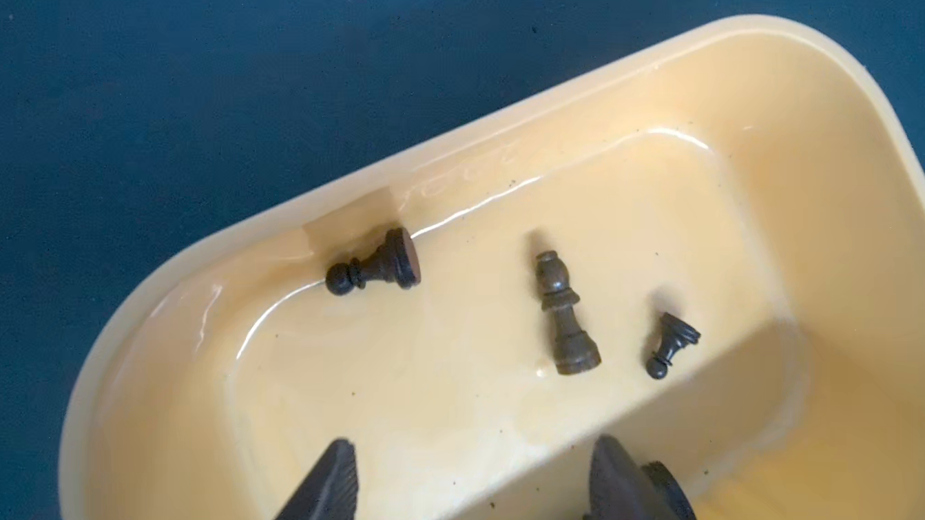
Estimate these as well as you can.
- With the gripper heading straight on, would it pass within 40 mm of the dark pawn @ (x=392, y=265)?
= yes
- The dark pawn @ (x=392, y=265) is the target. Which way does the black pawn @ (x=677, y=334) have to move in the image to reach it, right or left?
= left
